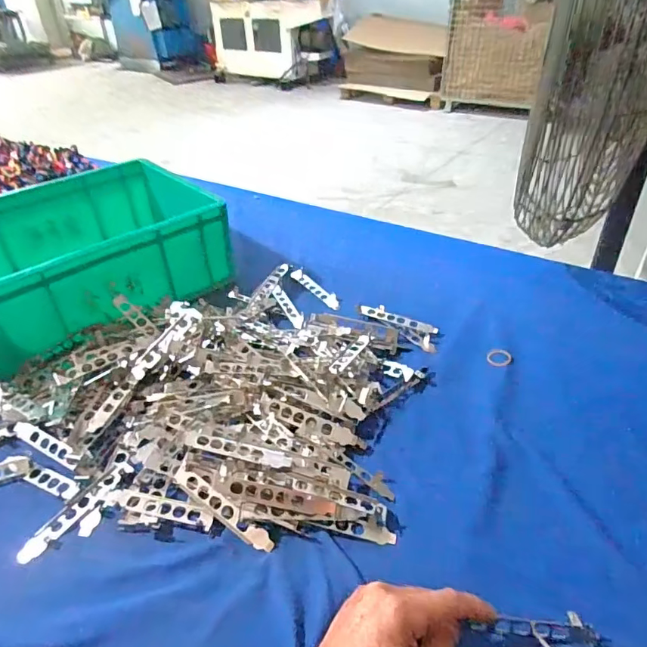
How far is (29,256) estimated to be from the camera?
0.84 meters

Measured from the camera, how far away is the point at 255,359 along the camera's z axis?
23.33 inches

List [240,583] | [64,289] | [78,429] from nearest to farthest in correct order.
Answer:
[240,583]
[78,429]
[64,289]

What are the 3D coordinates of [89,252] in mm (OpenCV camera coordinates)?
(-314, -96, 640)

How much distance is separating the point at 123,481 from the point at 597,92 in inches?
31.44

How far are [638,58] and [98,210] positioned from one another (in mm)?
885

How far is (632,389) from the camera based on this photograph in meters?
0.58

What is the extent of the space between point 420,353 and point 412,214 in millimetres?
2068

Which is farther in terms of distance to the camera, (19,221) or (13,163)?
(13,163)

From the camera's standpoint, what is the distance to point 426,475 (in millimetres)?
500

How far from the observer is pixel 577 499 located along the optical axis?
46.9cm

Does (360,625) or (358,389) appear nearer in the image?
(360,625)

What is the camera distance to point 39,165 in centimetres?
127.9

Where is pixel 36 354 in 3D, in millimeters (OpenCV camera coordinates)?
(-390, 42, 649)

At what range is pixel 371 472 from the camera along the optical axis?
1.631 ft

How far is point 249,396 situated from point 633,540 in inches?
15.97

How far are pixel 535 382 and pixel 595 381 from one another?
2.92 inches

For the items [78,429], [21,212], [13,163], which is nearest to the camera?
[78,429]

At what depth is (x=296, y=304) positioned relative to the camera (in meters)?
0.75

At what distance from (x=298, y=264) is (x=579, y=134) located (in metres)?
0.49

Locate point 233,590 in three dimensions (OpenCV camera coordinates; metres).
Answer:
(-0.079, 0.235, 0.419)

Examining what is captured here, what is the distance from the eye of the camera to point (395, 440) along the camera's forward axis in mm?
541
